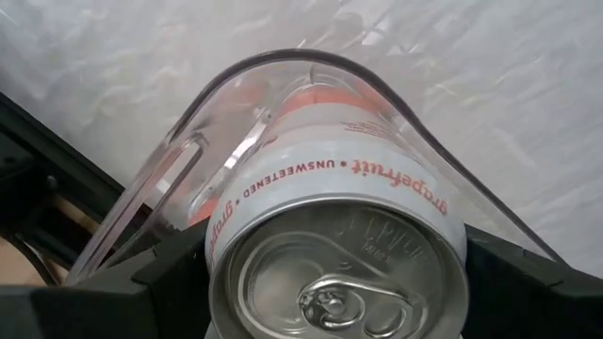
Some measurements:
**Question:** Let me know the depth of the white grapefruit can at [337, 250].
A. 0.049 metres
B. 0.069 metres
**Answer:** B

